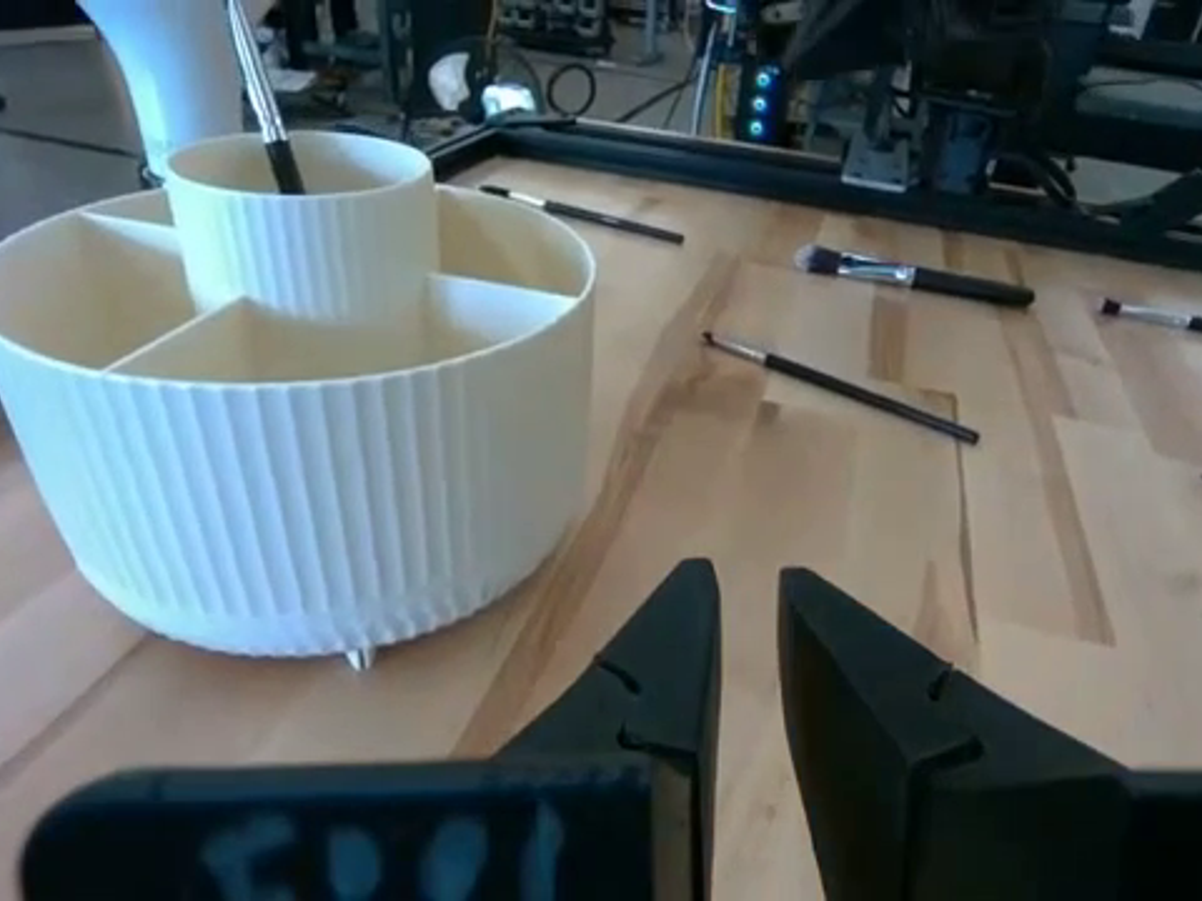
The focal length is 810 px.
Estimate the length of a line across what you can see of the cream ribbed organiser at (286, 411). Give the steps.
Physical size ≈ 11.0 cm
Edge pixels: (262, 655), (282, 192)
Apparent size = sqrt((282 - 262)^2 + (655 - 192)^2) = 463 px
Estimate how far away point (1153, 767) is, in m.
0.21
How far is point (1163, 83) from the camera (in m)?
0.93
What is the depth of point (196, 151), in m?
0.20
